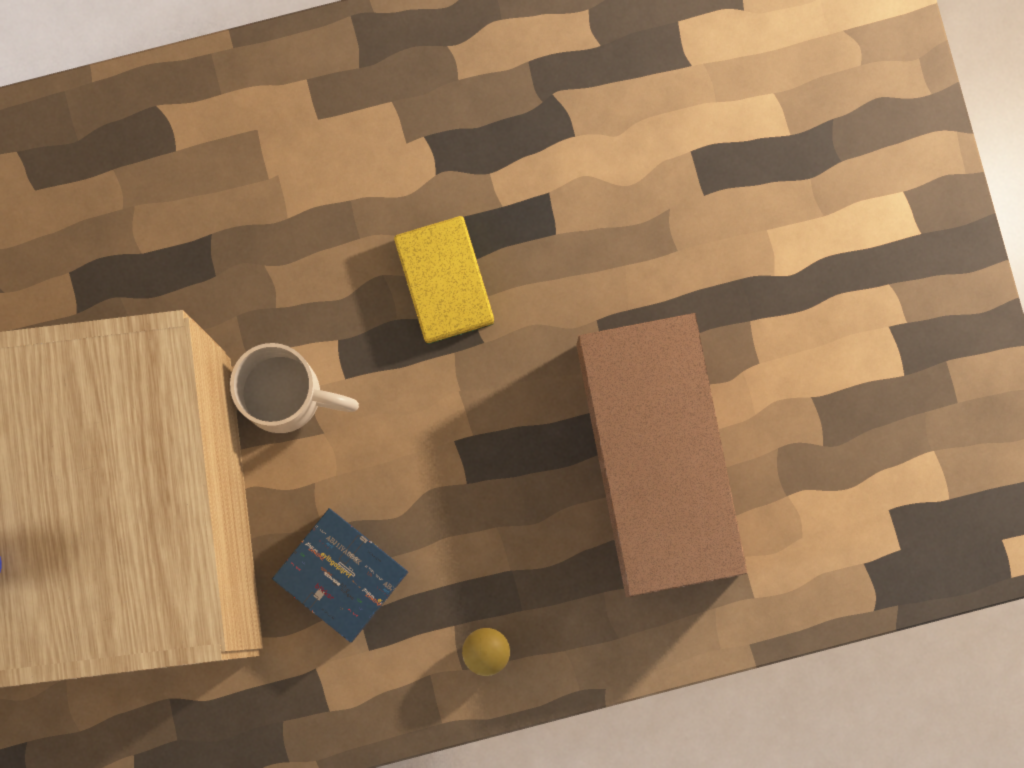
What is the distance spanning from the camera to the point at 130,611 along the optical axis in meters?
1.954

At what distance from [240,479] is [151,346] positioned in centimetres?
28.3

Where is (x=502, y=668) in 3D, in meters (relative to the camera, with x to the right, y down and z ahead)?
(-0.008, 0.235, 2.225)

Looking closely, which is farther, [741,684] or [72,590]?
[741,684]

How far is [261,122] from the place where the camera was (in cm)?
229.2

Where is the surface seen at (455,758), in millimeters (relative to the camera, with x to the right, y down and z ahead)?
(-63, 421, 3022)

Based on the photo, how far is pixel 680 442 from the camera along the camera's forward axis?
2.190 meters

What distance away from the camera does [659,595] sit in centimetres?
225.6

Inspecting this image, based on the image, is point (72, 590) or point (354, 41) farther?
point (354, 41)

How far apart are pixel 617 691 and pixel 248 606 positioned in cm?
32.1

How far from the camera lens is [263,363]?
7.443ft

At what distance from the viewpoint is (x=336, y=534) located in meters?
2.228

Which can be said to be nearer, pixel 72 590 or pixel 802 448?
pixel 72 590

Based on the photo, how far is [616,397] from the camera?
219.3 centimetres

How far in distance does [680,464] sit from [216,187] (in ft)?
1.519

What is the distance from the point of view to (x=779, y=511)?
2.262 meters

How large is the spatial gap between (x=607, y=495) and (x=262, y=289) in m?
0.341
